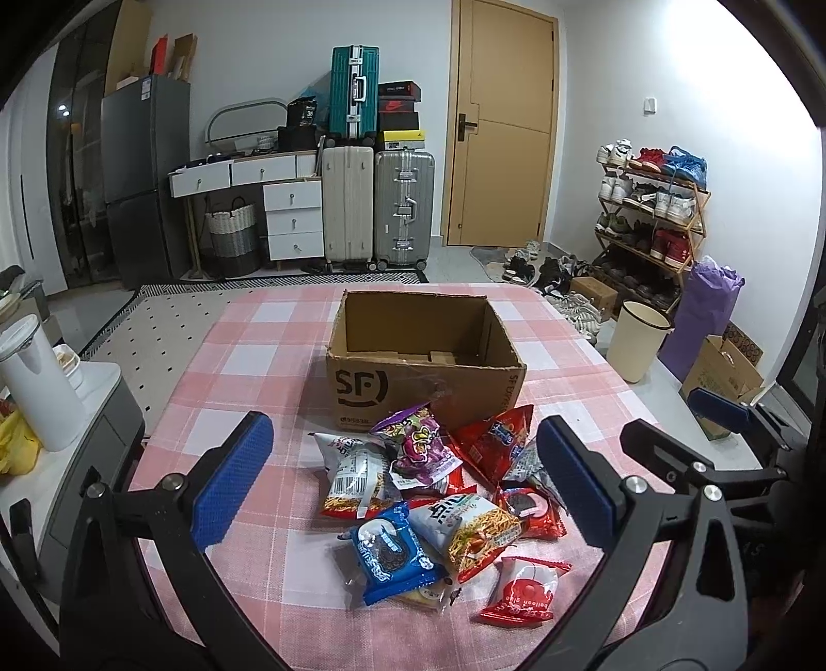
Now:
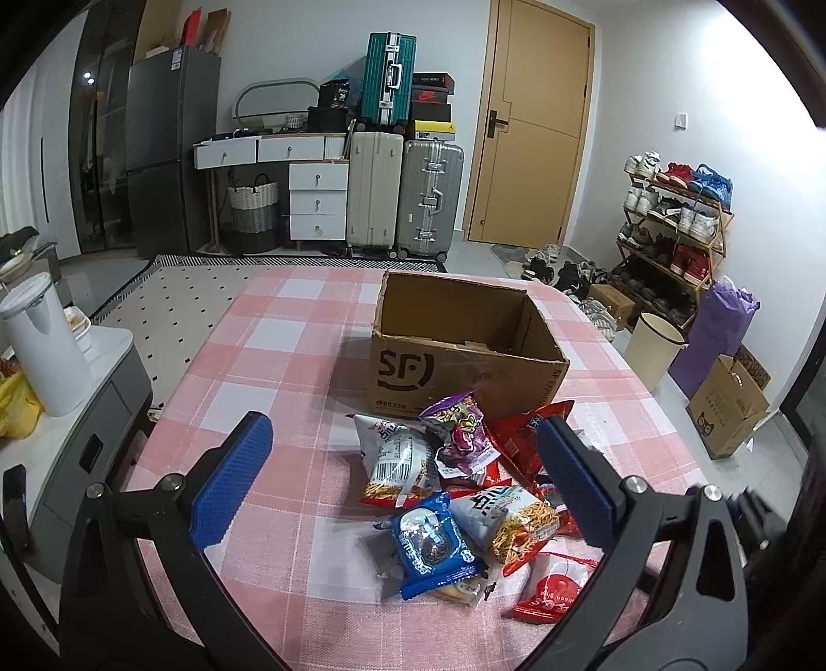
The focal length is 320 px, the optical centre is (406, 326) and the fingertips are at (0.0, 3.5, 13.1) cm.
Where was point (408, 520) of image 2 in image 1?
[365, 530]
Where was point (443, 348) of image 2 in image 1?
[394, 364]
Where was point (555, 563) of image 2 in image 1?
[521, 568]
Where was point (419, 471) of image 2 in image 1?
[376, 483]
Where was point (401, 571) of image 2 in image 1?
[365, 579]
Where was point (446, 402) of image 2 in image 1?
[397, 417]
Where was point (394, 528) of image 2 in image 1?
[353, 538]
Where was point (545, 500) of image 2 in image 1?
[509, 506]
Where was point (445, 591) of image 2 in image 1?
[409, 597]
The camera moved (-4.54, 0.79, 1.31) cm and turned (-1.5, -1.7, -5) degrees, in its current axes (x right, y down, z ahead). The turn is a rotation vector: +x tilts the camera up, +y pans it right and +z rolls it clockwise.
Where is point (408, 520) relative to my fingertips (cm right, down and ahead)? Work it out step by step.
In image 1: (365, 530)
Lens distortion: too large to triangulate
Depth ≈ 23.1 cm
Right of the camera ≈ 0.1 cm
Down from the camera ≈ 16.1 cm
From the fingertips = (right, down, depth) - fingertips = (0.1, 16.1, 23.1) - (0.0, 3.5, 13.1) = (0.1, 12.6, 10.0) cm
Is that point where the fingertips would close? no
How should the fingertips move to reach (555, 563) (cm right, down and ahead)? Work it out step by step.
In image 1: (521, 568)
Lens distortion: too large to triangulate
Depth ≈ 22.1 cm
Right of the camera ≈ 14.5 cm
Down from the camera ≈ 23.1 cm
From the fingertips = (right, down, depth) - fingertips = (14.5, 23.1, 22.1) - (0.0, 3.5, 13.1) = (14.5, 19.6, 9.0) cm
Is that point where the fingertips would close? no
